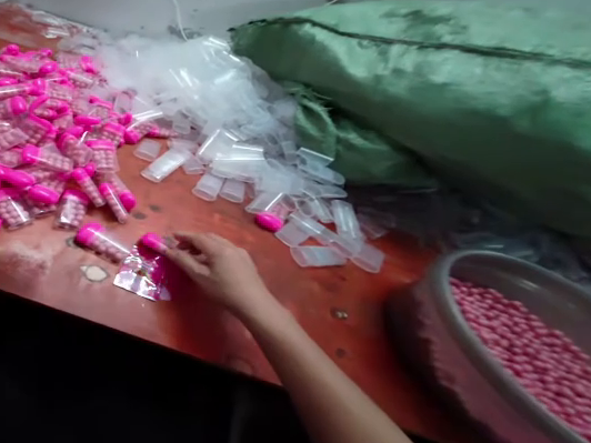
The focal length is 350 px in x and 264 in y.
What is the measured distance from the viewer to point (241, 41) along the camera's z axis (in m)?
0.65

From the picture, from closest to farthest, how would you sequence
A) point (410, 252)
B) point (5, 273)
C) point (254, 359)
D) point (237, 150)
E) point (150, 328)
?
point (5, 273)
point (150, 328)
point (254, 359)
point (237, 150)
point (410, 252)

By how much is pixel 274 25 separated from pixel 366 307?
1.996 feet

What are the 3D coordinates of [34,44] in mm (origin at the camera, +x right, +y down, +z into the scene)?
(-499, -511, 550)

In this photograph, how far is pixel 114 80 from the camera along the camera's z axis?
1.855 ft

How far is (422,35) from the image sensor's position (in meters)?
0.66

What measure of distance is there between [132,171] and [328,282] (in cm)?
34.6

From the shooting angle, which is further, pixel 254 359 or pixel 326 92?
pixel 326 92

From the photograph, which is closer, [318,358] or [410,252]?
[318,358]

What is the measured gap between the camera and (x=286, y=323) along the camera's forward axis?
37.3 centimetres

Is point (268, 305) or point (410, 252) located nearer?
point (268, 305)

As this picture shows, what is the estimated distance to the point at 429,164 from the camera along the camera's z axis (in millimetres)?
763

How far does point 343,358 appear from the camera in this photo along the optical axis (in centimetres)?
52.8

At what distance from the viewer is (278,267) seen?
547 mm

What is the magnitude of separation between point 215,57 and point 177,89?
164 millimetres

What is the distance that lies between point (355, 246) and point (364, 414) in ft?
1.14

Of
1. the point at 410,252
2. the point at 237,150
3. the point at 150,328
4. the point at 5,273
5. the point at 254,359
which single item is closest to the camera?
the point at 5,273

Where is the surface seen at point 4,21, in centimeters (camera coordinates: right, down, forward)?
(-61.3, -63.2, 55.3)

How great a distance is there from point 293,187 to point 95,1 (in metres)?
0.78

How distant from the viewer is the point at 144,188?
486 mm

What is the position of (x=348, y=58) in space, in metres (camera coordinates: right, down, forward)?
(0.088, -0.340, 0.624)

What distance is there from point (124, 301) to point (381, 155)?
493 millimetres

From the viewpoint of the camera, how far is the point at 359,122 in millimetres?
665
